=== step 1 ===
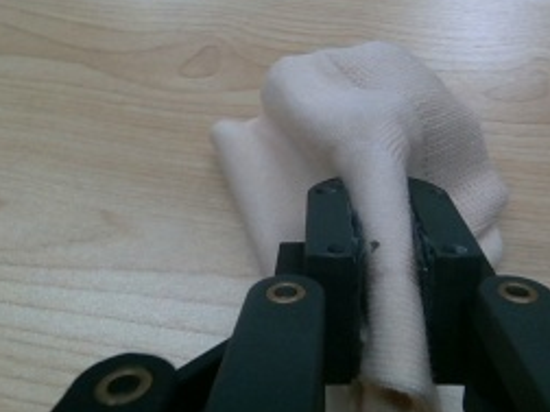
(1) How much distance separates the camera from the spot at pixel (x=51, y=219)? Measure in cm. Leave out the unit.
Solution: 13.2
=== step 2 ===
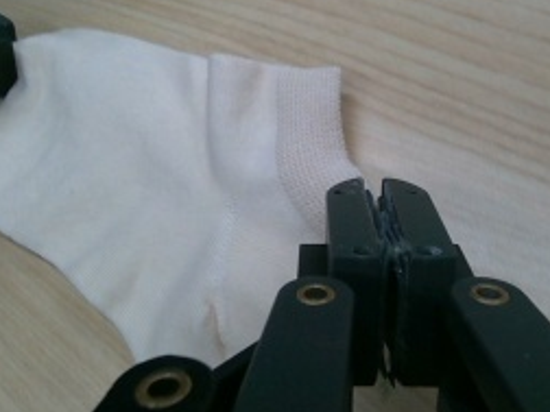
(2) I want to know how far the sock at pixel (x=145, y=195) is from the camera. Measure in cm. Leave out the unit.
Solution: 13.6
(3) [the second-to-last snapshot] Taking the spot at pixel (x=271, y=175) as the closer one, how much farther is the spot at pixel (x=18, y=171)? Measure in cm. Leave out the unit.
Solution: 3.2
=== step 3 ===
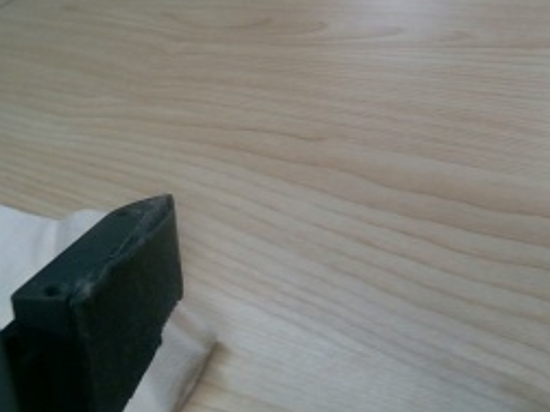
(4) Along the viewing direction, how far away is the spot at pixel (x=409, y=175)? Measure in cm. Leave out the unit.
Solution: 18.5
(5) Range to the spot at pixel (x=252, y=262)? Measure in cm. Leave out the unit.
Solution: 18.0
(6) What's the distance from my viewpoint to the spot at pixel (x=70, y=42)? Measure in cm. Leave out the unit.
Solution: 36.8
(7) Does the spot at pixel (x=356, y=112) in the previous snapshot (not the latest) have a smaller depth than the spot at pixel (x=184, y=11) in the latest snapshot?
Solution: Yes
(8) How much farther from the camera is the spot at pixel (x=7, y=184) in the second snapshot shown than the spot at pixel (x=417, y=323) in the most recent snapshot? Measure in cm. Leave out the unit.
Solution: 3.1
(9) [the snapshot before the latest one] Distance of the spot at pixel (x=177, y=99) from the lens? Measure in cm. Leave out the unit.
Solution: 15.0
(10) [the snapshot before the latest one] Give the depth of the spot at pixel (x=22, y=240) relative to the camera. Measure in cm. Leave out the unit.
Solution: 16.3
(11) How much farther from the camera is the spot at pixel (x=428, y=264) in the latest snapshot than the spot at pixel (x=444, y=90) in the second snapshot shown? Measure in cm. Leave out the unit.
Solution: 3.2
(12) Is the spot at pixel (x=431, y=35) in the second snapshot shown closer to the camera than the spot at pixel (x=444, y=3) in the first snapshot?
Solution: Yes
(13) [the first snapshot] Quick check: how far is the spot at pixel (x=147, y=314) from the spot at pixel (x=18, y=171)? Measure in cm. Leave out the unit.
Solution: 6.0
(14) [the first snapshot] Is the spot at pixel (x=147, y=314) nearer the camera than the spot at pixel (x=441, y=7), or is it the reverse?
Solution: spot at pixel (x=147, y=314)
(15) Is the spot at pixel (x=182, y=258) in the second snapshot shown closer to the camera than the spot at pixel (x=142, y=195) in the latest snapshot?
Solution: Yes
